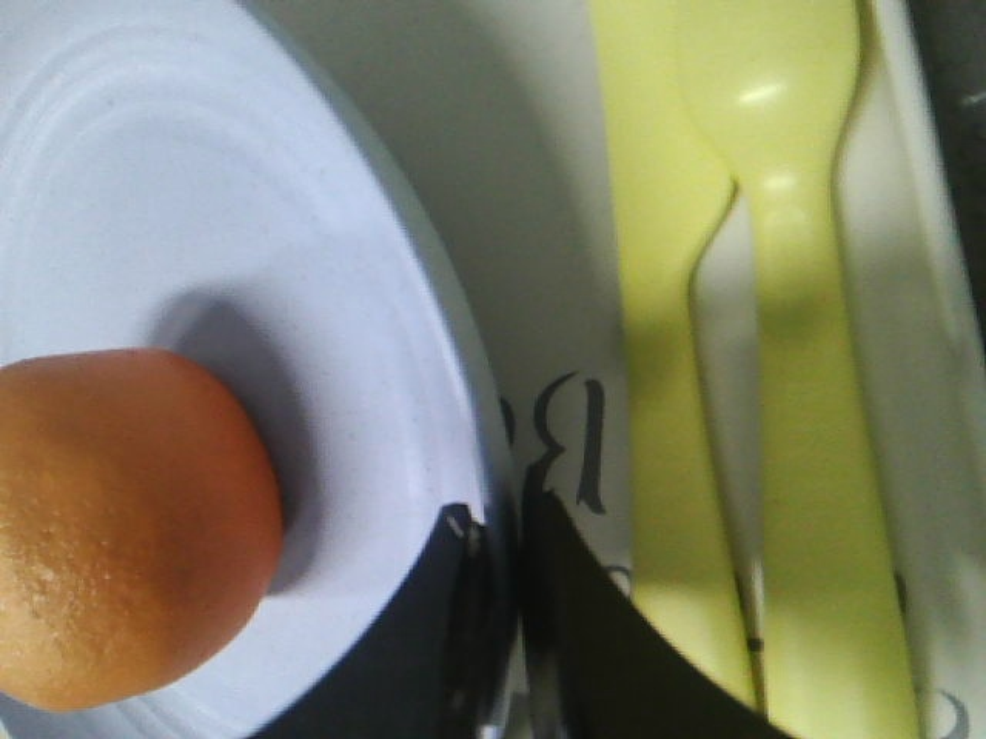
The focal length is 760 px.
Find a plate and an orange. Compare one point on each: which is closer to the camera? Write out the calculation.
Plate: pixel (204, 207), depth: about 17.3 cm
Orange: pixel (142, 504), depth: about 13.3 cm
Comparison: 13.3 < 17.3
Closer: orange
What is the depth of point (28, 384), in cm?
13.8
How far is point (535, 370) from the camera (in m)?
0.15
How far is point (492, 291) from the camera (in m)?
0.15
